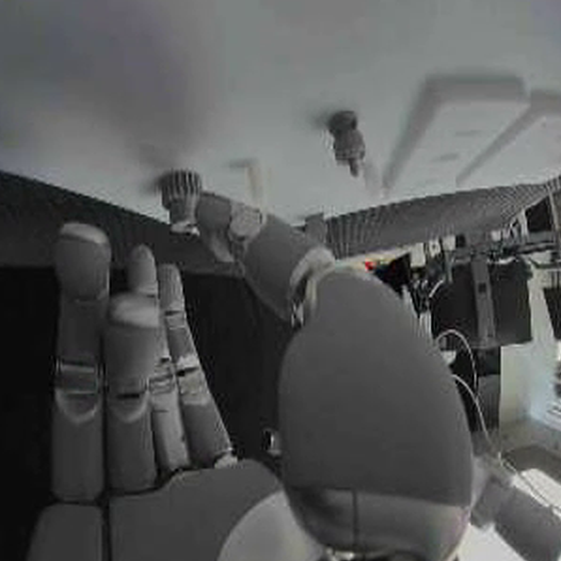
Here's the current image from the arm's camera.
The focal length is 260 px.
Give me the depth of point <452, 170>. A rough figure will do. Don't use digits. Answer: Sixteen centimetres
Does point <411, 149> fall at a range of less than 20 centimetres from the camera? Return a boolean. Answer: True
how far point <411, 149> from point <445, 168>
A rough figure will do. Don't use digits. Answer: Five centimetres
